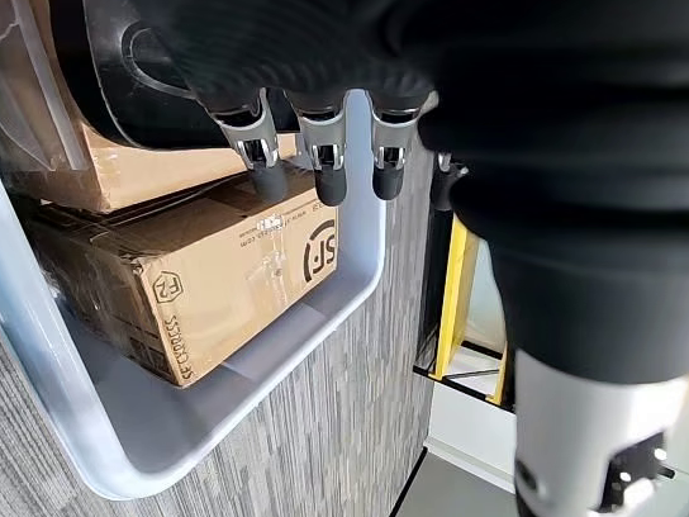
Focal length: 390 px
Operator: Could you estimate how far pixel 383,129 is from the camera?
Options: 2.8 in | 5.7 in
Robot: 5.7 in
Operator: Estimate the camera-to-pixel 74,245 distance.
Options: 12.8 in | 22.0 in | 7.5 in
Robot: 12.8 in
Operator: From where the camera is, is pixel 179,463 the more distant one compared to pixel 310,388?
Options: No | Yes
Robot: No
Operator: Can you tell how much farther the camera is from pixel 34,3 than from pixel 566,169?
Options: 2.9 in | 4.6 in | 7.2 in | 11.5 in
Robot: 7.2 in
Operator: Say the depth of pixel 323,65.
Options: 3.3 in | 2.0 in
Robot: 3.3 in
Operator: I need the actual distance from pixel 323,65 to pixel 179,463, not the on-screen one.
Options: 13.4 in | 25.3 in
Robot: 13.4 in
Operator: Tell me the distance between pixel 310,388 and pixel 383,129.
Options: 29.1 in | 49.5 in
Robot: 49.5 in
